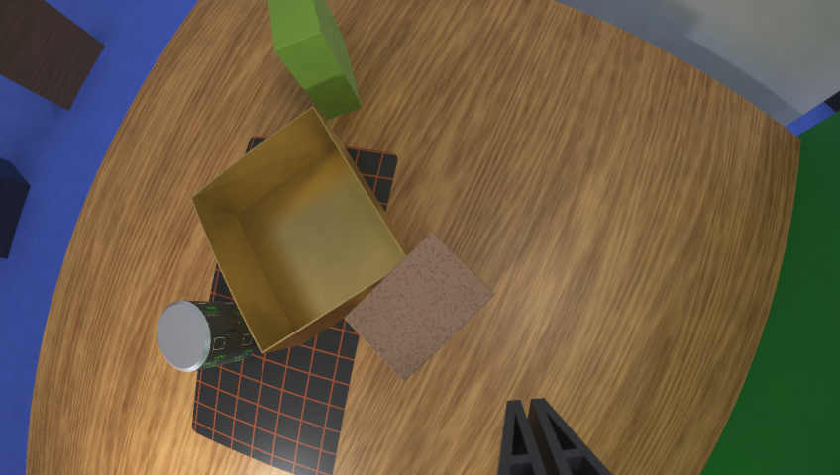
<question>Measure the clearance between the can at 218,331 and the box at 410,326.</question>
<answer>About 15.6 cm</answer>
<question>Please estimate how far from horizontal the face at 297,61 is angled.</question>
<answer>About 90°</answer>
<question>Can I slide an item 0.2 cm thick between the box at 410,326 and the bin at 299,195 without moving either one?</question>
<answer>Yes</answer>
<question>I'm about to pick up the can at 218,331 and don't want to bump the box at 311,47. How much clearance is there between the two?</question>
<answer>About 25.2 cm</answer>
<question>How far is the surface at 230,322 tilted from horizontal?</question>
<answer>About 90°</answer>
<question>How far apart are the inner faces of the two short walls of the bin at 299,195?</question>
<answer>About 18.2 cm</answer>
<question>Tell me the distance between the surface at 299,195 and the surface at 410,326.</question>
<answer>About 25.9 cm</answer>
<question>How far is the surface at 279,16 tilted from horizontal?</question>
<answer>About 0°</answer>
